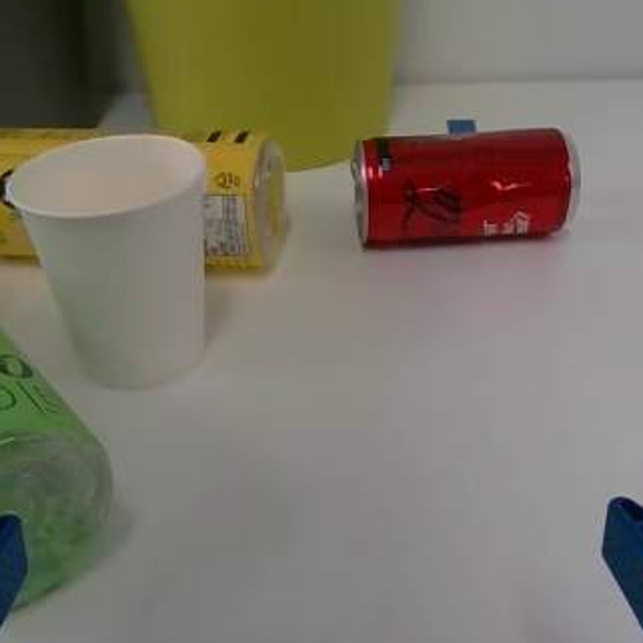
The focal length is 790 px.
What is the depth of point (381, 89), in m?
0.504
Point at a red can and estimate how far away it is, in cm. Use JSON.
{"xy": [467, 187], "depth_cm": 37.1}
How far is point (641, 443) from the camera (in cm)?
27.3
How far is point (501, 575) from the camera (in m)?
0.229
